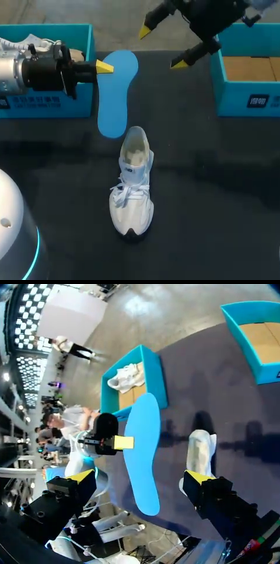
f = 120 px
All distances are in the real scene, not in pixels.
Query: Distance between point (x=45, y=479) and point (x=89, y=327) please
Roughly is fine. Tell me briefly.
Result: Roughly 6.0 metres.
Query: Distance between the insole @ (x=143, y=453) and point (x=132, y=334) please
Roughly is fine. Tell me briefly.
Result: Roughly 2.7 metres.
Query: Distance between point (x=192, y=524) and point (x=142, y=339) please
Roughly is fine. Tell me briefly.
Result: Roughly 2.5 metres.
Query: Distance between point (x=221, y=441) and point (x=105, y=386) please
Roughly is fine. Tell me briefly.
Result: Roughly 0.7 metres.
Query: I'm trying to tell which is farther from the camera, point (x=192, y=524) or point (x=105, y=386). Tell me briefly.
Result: Point (x=105, y=386) is deeper.
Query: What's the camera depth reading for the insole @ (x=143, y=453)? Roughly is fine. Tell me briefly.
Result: Roughly 0.2 metres.
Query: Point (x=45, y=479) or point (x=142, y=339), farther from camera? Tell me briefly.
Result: Point (x=45, y=479) lies farther out.
